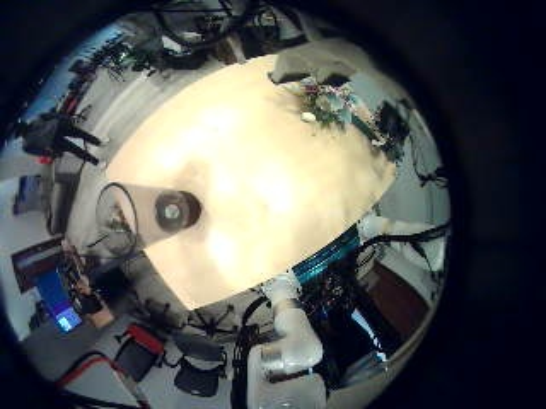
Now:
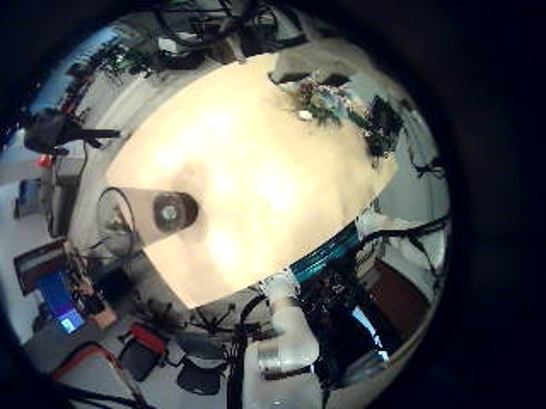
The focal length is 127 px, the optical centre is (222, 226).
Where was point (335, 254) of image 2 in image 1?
[336, 256]
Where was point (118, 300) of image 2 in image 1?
[116, 300]
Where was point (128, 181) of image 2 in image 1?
[129, 179]
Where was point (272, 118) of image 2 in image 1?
[275, 119]
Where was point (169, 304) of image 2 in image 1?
[167, 304]
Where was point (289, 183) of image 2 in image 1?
[292, 184]
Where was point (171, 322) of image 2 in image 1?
[169, 323]
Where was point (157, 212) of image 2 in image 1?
[159, 211]
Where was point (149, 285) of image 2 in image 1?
[147, 285]
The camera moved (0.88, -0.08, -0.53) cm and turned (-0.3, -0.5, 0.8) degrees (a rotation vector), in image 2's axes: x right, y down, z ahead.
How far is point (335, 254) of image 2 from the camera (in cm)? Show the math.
Match in image 1: (336, 256)
Lens distortion: too large to triangulate
Estimated depth ~ 39.5 cm
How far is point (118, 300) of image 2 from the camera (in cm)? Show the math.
Match in image 1: (116, 300)
Lens distortion: too large to triangulate
Estimated depth ~ 154.8 cm
